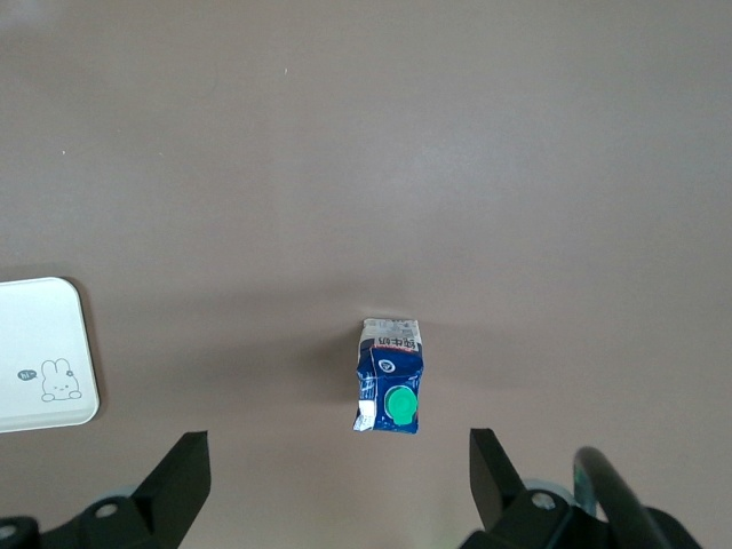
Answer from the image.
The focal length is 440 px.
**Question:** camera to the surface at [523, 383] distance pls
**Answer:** The camera is 63.7 cm from the surface at [523, 383].

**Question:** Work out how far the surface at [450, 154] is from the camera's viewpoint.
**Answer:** 59.5 cm from the camera.

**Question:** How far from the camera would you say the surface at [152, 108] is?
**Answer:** Somewhere near 59.4 cm.

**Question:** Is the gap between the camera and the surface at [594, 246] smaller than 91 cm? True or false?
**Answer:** True.

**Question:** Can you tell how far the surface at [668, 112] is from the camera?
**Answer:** I'd estimate 58.2 cm.

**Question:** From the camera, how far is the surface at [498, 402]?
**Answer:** I'd estimate 64.1 cm.

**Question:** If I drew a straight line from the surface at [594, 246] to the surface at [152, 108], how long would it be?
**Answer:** It's about 63.2 cm.

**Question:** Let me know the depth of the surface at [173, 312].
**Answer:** Estimated at 63.2 cm.

